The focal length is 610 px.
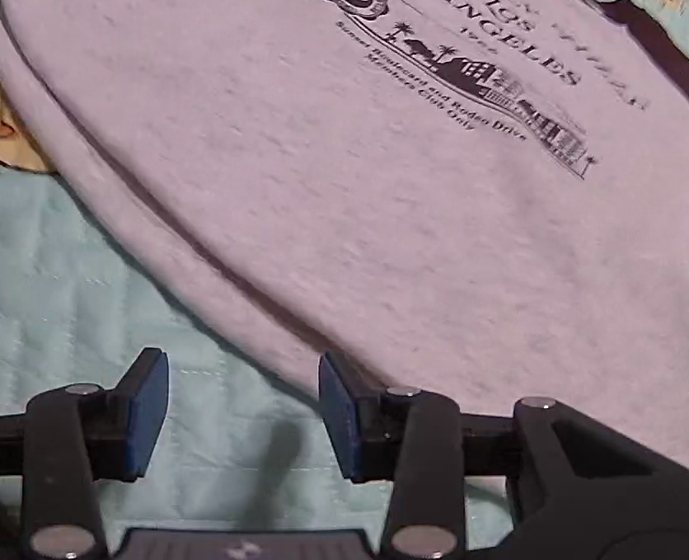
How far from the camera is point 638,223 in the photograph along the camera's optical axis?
294 millimetres

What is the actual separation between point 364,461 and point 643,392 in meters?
0.164

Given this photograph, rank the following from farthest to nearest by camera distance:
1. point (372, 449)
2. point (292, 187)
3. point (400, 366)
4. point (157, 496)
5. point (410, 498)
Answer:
point (292, 187), point (400, 366), point (157, 496), point (372, 449), point (410, 498)

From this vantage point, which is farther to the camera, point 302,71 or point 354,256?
point 302,71

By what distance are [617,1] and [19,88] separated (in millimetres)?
539

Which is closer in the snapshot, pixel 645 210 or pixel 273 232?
pixel 273 232

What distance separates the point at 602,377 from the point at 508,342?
4.2cm

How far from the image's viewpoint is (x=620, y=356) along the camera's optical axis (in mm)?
222

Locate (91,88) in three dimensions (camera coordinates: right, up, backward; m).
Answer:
(-0.095, 0.072, -0.212)

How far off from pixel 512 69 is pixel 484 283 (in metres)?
0.189

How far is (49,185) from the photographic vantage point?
0.187 meters

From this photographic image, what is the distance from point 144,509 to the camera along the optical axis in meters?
0.141

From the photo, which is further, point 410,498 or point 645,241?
point 645,241

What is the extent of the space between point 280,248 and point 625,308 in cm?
15.2

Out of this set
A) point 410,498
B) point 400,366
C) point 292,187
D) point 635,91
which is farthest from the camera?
point 635,91

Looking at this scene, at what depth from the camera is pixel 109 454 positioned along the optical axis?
0.085 meters

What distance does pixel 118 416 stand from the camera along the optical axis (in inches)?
3.53

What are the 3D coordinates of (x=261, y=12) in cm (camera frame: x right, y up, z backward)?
(-4.1, 14.0, -30.0)

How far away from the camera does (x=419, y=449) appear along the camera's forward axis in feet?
0.261

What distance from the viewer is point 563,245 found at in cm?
25.5

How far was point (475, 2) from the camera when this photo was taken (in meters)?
0.394

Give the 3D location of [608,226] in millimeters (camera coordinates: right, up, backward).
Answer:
(130, 23, -282)

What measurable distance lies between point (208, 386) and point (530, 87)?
270 millimetres
